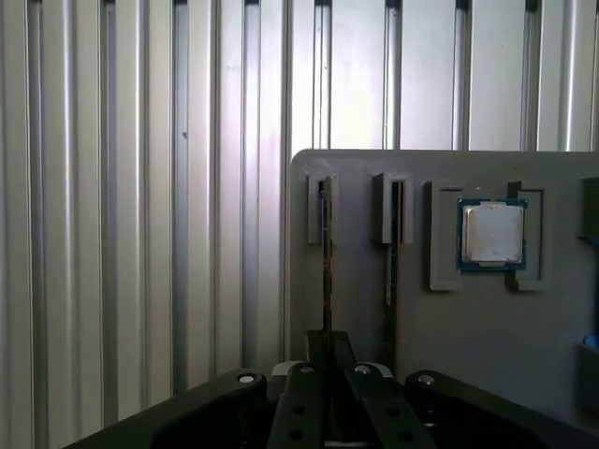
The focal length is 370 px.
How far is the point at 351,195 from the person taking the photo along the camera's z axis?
0.661ft

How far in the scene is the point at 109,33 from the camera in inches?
8.00

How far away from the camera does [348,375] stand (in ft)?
0.373

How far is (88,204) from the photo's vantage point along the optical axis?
0.670 ft

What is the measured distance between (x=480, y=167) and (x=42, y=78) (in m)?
0.246

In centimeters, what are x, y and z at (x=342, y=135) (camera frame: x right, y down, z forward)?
(2.3, -5.1, 20.4)

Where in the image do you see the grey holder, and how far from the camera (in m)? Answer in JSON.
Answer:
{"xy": [364, 309], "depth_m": 0.204}

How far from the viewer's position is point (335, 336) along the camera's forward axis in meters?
0.152

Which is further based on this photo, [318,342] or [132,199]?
[132,199]

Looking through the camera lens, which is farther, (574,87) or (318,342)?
(574,87)

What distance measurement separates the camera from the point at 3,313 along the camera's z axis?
0.207m

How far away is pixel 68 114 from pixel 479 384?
0.903ft

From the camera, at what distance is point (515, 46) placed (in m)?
0.204

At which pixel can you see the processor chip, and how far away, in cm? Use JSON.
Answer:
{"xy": [493, 232], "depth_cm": 19.1}

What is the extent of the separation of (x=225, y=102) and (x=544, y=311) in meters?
0.213

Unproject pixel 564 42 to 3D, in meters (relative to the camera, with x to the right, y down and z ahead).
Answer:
(0.148, -0.104, 0.205)

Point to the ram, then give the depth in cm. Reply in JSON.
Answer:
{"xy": [324, 253], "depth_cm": 19.2}

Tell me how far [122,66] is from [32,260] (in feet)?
0.391

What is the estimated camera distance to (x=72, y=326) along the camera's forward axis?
207 millimetres
